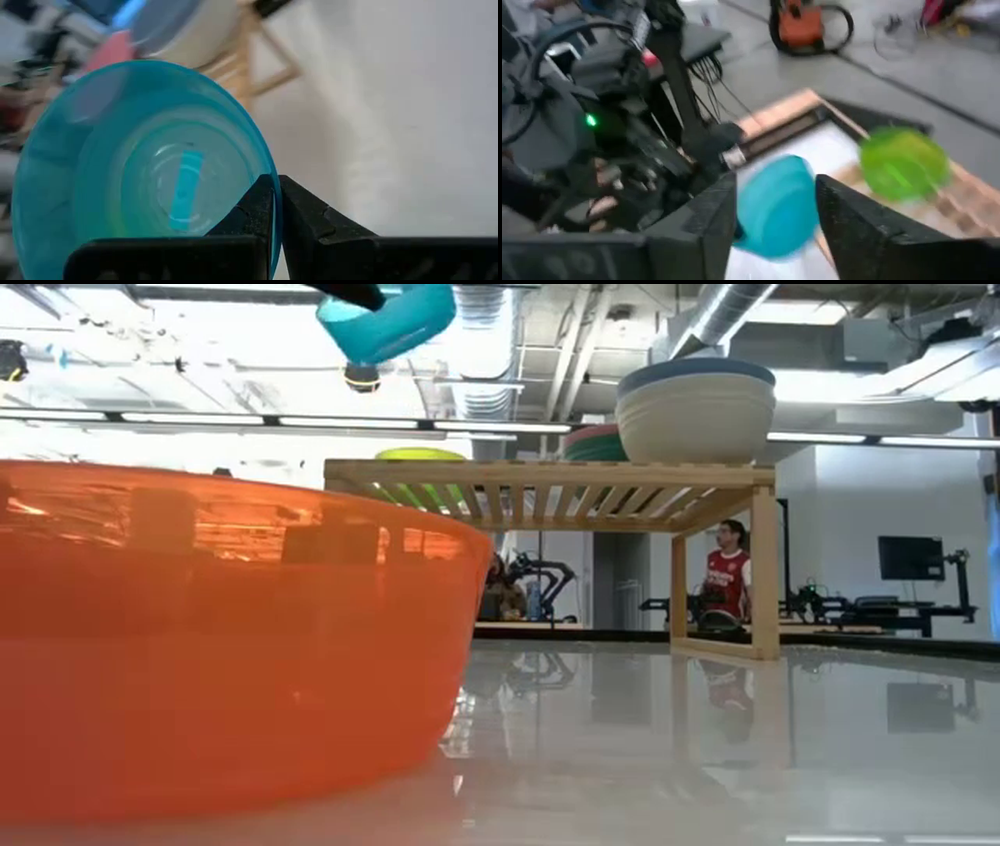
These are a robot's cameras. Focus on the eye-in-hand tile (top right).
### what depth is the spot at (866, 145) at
Close to 426 mm.

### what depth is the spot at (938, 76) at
Close to 2360 mm.

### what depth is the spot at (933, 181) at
Close to 376 mm.

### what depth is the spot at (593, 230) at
Close to 642 mm.

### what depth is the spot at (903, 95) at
Close to 2256 mm.

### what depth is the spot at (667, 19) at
Close to 422 mm.

